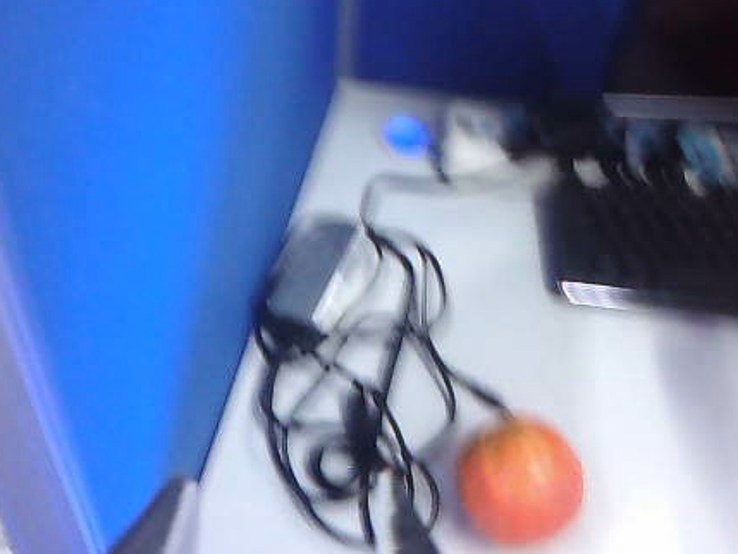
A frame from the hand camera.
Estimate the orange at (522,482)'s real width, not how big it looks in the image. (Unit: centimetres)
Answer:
Around 7.7 centimetres
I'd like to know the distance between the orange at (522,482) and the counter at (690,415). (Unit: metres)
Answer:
Around 0.187 metres
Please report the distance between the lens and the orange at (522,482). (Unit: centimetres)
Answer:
Around 43.9 centimetres
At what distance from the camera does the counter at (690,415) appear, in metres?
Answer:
Around 0.558 metres
